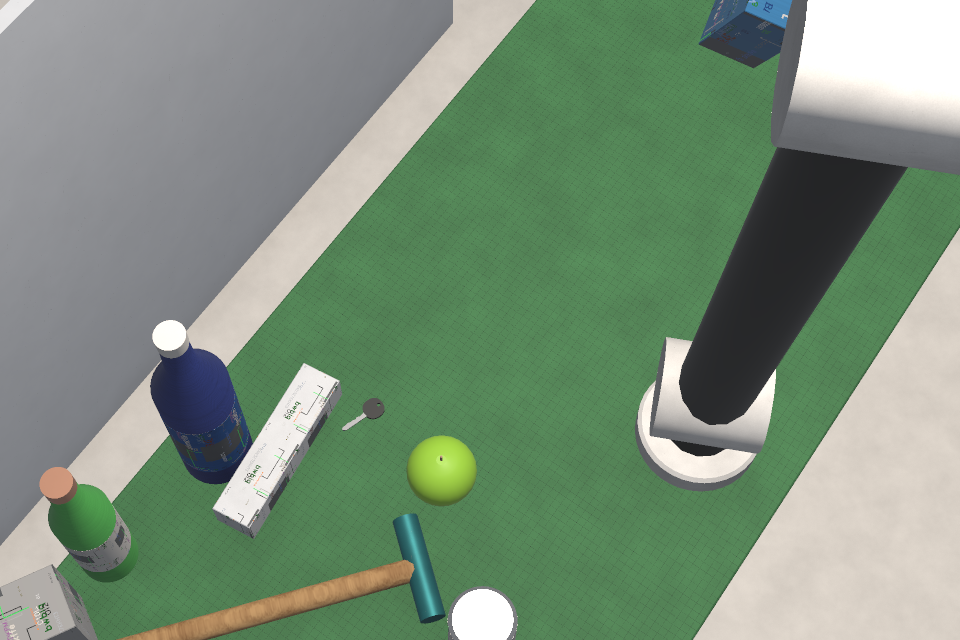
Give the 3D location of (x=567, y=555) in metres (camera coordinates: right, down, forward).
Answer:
(0.091, 0.245, 1.586)

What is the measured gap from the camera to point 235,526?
1.58 metres

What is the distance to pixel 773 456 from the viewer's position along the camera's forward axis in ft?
5.37

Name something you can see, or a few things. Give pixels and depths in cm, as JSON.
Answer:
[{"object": "box", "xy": [278, 451], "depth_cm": 158.8}, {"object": "key", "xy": [368, 412], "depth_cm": 164.7}]

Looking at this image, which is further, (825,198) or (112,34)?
(112,34)

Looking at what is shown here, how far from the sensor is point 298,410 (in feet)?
5.27

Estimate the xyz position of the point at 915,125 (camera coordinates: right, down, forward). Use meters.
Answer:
(0.234, -0.104, 0.816)

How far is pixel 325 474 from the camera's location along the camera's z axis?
162.0cm

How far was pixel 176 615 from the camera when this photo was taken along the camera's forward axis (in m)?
1.55

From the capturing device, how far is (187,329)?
7.720 feet

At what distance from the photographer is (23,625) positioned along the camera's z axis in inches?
55.94

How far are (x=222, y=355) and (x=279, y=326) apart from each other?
0.67 m

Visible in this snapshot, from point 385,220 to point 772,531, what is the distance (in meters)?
0.84

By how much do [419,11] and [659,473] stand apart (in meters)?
1.10

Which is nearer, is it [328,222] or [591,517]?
[591,517]

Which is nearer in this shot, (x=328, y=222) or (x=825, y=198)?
(x=825, y=198)

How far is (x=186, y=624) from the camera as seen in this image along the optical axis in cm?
152.6

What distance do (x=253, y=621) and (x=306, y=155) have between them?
1.01 meters
